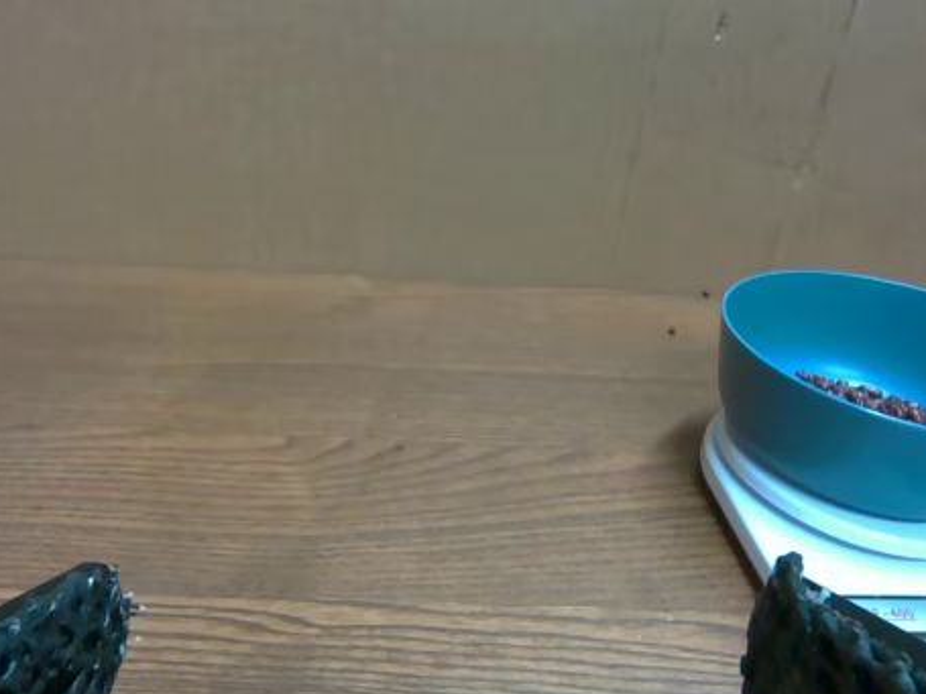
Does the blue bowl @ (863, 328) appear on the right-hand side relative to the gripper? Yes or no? Yes.
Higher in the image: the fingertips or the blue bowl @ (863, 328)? The blue bowl @ (863, 328).
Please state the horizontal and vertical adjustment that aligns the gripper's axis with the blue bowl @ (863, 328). Right by 25.1 centimetres and down by 8.1 centimetres.
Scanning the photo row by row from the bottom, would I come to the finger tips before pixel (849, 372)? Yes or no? Yes.
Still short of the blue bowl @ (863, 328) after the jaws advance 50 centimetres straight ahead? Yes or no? No.
